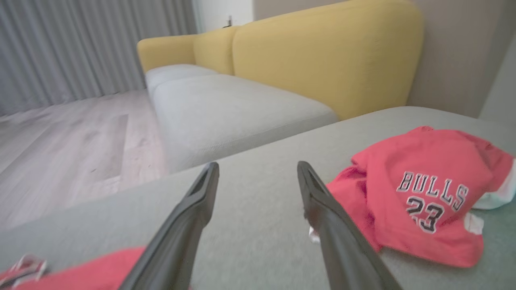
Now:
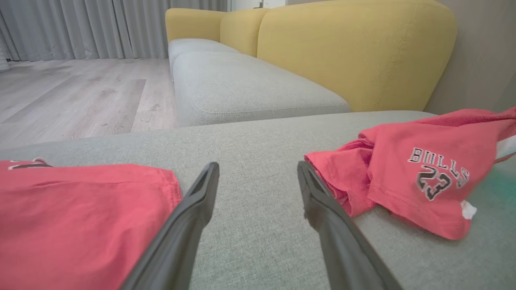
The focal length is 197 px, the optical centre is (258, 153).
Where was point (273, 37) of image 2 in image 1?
[248, 53]
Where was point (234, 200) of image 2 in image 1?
[240, 267]
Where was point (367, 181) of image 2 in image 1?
[371, 217]
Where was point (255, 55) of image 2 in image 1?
[233, 73]
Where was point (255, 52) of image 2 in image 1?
[232, 71]
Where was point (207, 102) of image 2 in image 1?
[193, 137]
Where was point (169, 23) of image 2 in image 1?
[143, 54]
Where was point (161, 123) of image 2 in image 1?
[151, 158]
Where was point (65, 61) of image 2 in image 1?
[43, 108]
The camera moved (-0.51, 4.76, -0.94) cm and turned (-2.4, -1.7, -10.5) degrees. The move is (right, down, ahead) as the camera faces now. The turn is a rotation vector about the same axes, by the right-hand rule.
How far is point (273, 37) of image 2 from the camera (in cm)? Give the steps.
Same point in image 1: (248, 53)
Lens distortion: small
Without the rotation = (248, 53) rotated by (2.4, 1.7, 10.5) degrees = (273, 43)
Shift in y = 43 − 37 = 6 px, too small to triangulate
Depth by eye ≈ 121.8 cm
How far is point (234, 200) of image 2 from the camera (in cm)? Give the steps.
Same point in image 1: (240, 267)
Lens distortion: small
Without the rotation = (240, 267) rotated by (2.4, 1.7, 10.5) degrees = (227, 251)
Shift in y = 251 − 200 = 51 px
Pixels from centre = 251 − 153 = 98 px
Depth = (focal length × move down − pixels from centre × move ahead) ÷ shift = (197 × 4.76 − 98 × (-0.94)) ÷ 51 = (937.72 − (-92.12)) ÷ 51 = 1029.84 ÷ 51 = 20.2 cm
